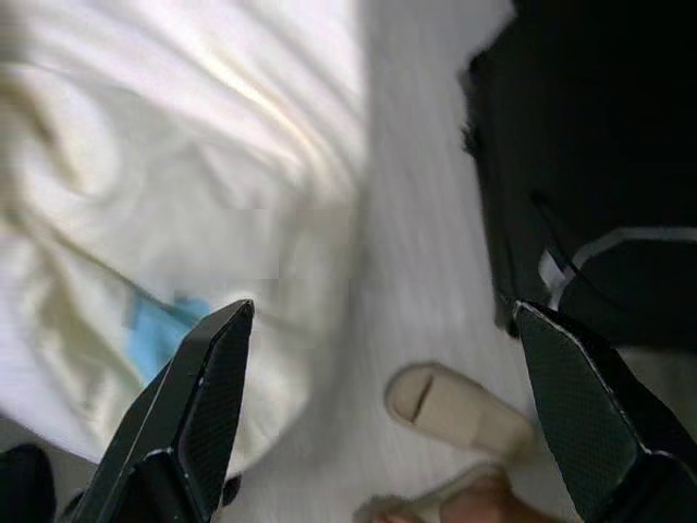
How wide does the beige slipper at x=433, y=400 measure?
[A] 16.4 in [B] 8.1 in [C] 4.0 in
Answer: C
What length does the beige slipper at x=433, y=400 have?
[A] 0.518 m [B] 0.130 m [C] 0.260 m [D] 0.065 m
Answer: C
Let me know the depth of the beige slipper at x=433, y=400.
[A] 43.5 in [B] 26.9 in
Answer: B
